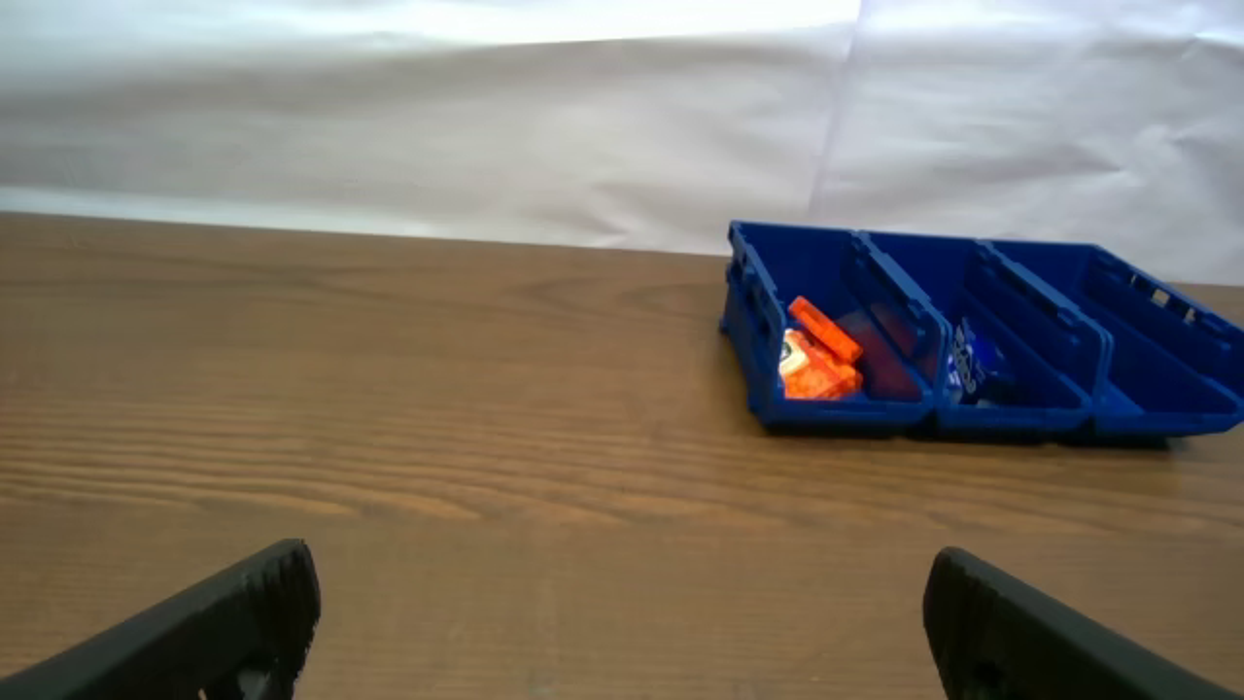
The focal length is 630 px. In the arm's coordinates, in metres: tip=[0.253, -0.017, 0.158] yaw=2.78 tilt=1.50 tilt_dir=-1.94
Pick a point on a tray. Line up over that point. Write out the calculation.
Tray: pixel (749, 319)
Spot straight below the gripper: below the picture
Offset right in the picture ≈ 0.083 m
Offset up in the picture ≈ 0.307 m
Picture right, in the arm's axes = (cos(yaw), sin(yaw)) = (cos(2.78), sin(2.78)) = (-0.935, 0.354)
Picture up, in the arm's axes = (-sin(yaw), cos(yaw)) = (-0.354, -0.935)
Move = offset right · picture right + offset up · picture up = 0.083 · (-0.935, 0.354) + 0.307 · (-0.354, -0.935) = (-0.186, -0.258) m
New position = tip + move = (0.253, -0.017) + (-0.186, -0.258) = (0.067, -0.275) m
Distance to move = √((-0.186)² + (-0.258)²) = 0.318 m
Lined up already (within 0.02 m)? 0.318 ≥ 0.02, so no
